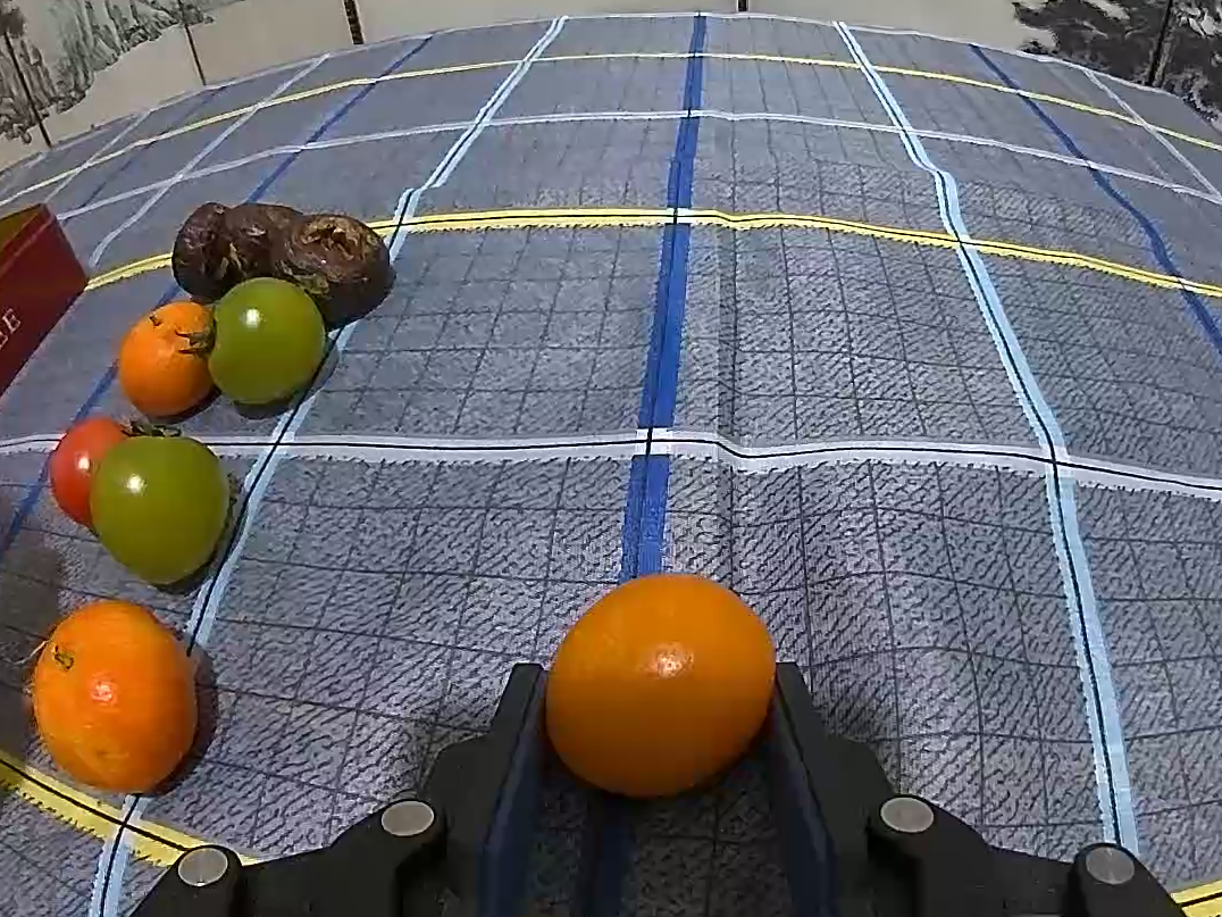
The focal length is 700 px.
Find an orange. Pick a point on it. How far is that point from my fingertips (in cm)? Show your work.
Where the fingertips would meet: at (656, 697), depth ≈ 12.9 cm
Orange: at (660, 680), depth ≈ 9.9 cm
Ahead = object depth − fingertip depth = 9.9 − 12.9 = -3.0 cm
Right of the fingertips ≈ 0.0 cm
Down from the fingertips ≈ -1.1 cm
Distance = √(ahead² + right² + down²) = √((-3.0)² + 0.0² + (-1.1)²) = 3.2 cm
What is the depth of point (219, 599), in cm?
14.4
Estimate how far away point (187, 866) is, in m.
0.061
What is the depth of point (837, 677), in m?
0.128
